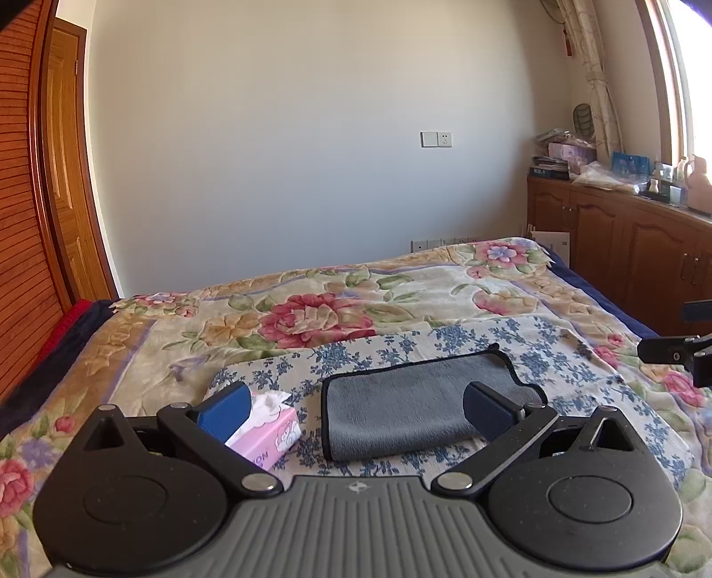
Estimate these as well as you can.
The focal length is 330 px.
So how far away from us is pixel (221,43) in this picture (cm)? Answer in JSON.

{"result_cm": 117.0}

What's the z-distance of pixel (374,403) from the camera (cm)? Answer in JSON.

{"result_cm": 45.0}

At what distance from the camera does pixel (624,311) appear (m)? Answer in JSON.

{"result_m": 1.121}

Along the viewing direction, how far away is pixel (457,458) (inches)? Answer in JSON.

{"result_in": 13.9}

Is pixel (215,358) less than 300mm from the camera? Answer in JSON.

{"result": false}

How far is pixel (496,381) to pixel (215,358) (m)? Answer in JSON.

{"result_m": 0.532}

